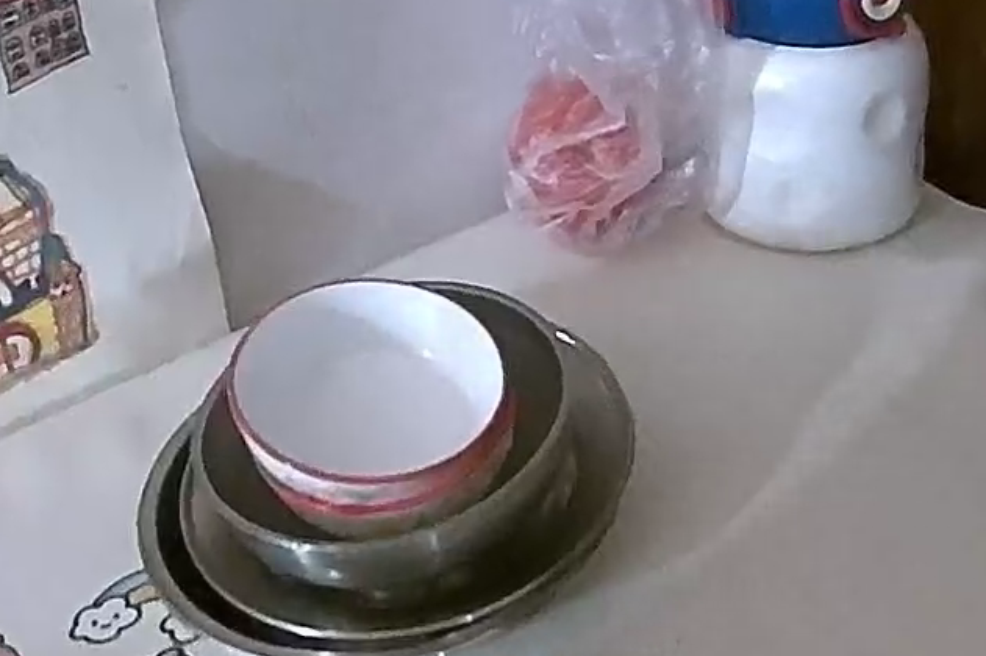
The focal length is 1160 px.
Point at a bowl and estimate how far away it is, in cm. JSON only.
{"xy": [369, 402], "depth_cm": 37.1}
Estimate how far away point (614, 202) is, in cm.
49.4
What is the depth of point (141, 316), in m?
0.50
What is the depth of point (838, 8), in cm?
43.0
